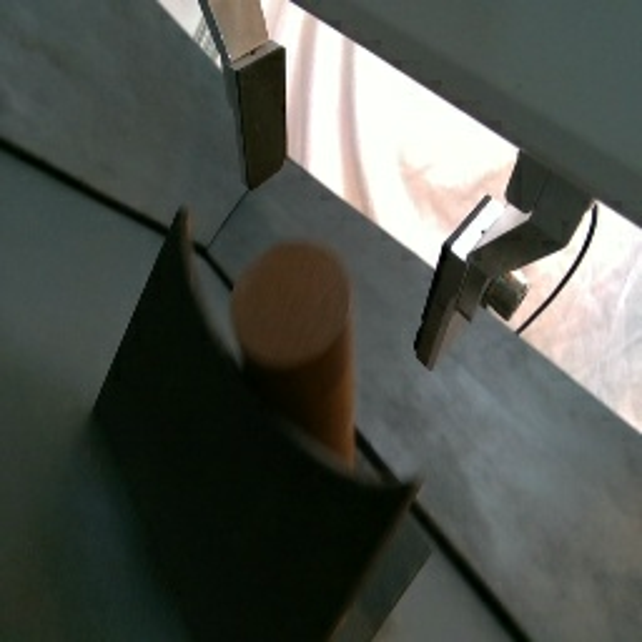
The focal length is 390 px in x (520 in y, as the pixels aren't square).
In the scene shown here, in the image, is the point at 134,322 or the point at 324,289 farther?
the point at 134,322

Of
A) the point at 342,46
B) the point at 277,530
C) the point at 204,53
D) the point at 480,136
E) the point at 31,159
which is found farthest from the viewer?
the point at 342,46

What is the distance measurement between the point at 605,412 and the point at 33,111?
54.9 cm

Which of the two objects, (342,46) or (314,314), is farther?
(342,46)

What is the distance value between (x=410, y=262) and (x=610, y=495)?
10.26 inches

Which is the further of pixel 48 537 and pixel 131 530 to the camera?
pixel 131 530

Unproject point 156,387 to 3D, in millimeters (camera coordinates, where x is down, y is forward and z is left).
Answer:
(18, 149, 60)

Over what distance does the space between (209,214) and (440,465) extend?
35.1cm

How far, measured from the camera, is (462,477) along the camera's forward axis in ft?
1.058

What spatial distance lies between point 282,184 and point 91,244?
0.325 metres

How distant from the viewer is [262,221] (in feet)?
1.713

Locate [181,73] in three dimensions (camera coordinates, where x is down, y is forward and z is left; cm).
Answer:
(-23.1, 47.9, 16.2)

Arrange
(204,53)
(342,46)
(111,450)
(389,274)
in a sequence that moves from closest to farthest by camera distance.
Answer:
(111,450) < (389,274) < (204,53) < (342,46)

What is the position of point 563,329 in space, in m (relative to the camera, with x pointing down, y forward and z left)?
(0.005, 0.470, -0.301)

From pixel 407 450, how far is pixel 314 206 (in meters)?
0.301

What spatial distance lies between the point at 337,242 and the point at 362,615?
0.372 metres

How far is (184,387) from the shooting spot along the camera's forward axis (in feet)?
0.462

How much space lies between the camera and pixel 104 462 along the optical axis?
14.9 cm

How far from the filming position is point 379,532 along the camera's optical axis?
9.8cm

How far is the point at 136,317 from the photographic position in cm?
16.2

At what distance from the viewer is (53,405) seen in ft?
0.503

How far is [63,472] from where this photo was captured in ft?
0.442

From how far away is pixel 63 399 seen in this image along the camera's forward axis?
0.159 meters
